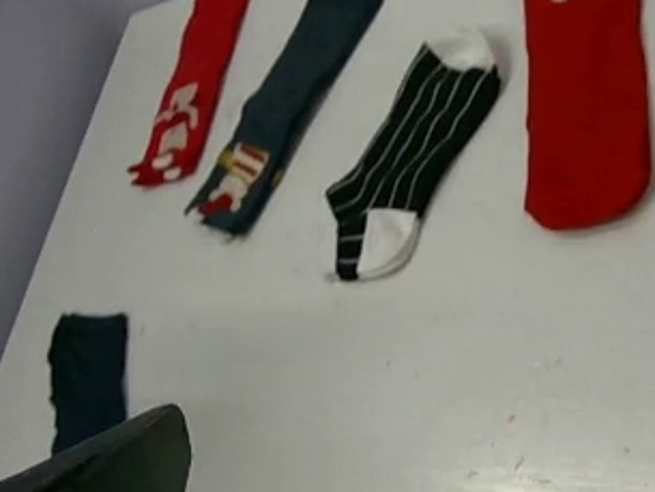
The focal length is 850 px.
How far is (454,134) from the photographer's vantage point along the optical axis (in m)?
0.578

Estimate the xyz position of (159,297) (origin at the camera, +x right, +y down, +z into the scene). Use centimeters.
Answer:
(-14.0, 4.5, 74.5)

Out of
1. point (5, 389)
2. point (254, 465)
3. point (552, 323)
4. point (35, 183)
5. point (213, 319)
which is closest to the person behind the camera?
point (552, 323)

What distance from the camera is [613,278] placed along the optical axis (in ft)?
1.498

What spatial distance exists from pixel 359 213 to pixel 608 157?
189 millimetres

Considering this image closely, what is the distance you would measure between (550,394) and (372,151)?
24.7 cm

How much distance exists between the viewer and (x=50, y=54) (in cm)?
101.1

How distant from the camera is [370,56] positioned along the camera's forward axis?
69.5cm

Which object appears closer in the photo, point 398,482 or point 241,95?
point 398,482

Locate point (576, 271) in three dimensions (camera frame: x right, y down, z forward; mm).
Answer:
(144, 15, 475)

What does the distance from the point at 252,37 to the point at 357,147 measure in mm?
230

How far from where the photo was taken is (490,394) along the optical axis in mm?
478

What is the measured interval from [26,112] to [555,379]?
2.378 ft

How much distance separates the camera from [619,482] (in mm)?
402

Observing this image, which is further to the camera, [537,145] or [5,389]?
[5,389]

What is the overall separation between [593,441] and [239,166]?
0.411m

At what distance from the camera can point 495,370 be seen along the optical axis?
483 mm

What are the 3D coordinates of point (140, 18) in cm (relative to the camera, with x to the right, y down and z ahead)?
(-20.4, -25.2, 100.9)

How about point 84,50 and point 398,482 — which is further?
point 84,50

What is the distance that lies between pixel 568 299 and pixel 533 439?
8.3 cm

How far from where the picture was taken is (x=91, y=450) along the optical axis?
123 mm

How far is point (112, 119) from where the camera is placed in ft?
3.105

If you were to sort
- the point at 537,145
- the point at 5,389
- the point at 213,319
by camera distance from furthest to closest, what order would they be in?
the point at 5,389 > the point at 213,319 > the point at 537,145
